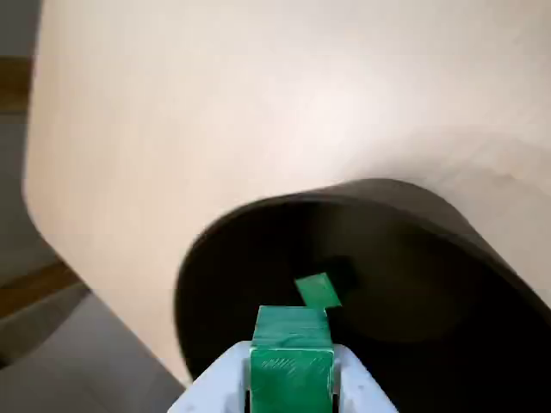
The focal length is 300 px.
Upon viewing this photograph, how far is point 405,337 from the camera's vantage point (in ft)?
0.605

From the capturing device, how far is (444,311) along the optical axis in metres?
0.169

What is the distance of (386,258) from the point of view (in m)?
0.171

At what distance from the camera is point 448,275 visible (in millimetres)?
160

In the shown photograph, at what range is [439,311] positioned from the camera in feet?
0.558

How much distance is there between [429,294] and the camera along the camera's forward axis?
169 mm

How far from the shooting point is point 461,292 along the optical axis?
0.161m

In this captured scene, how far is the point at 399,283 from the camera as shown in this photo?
17.4 centimetres

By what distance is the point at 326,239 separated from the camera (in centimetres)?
18.3
